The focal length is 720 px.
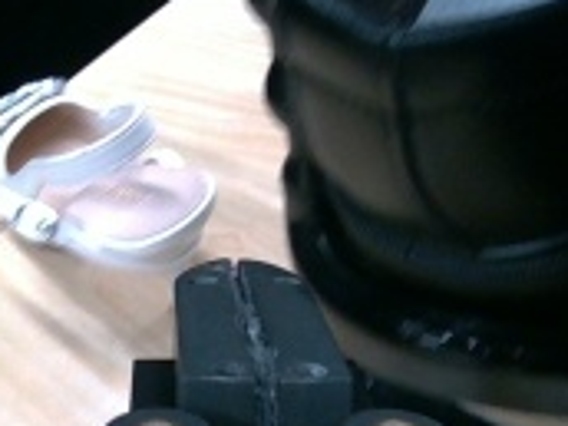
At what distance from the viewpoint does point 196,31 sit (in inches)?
19.93

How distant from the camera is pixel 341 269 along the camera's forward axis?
0.615 ft

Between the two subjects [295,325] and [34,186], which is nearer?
[295,325]

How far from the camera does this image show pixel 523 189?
0.14 m

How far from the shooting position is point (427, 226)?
0.518 ft

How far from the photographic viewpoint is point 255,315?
100mm

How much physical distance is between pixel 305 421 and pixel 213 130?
350mm

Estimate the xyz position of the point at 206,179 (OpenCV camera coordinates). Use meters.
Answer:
(-0.032, -0.013, 0.287)

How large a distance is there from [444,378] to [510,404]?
15mm

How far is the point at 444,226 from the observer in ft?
0.51

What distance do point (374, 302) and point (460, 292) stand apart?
0.02 m

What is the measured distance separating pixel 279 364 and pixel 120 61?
1.462 ft

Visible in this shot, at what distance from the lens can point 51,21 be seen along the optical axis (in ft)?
3.53

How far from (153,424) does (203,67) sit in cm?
41.6

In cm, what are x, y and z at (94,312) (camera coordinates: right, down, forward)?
(-9.2, 4.8, 33.7)

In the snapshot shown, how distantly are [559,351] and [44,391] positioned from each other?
227 mm

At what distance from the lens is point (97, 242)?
0.915ft

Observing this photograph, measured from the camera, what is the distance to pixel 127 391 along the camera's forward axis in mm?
302

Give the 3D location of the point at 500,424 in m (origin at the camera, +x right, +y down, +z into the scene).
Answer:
(0.076, 0.076, 0.264)
